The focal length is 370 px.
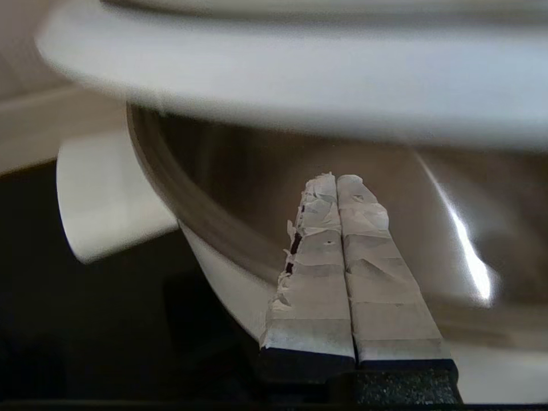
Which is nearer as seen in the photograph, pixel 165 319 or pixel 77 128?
pixel 165 319

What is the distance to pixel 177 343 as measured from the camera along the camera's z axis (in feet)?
0.724

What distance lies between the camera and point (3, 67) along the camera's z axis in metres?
0.347

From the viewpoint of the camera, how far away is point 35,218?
0.995 ft

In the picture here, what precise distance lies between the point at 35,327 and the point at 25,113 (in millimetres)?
221

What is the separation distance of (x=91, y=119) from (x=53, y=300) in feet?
0.638

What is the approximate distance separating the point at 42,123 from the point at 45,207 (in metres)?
0.103

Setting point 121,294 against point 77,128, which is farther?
point 77,128

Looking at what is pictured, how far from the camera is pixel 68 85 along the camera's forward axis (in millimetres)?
374

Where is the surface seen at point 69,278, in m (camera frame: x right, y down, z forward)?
(-0.137, 0.049, 0.261)

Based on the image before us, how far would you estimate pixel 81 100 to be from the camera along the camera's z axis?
37.4cm

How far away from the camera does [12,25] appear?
32.9 cm

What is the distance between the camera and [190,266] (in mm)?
259

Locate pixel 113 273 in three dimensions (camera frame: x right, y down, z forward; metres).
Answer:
(-0.108, 0.047, 0.261)

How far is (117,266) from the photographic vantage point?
265mm

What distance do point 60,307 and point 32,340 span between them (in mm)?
23

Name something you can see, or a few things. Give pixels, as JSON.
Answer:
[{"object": "stub handle", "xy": [105, 194]}, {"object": "bowl", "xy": [521, 228]}]
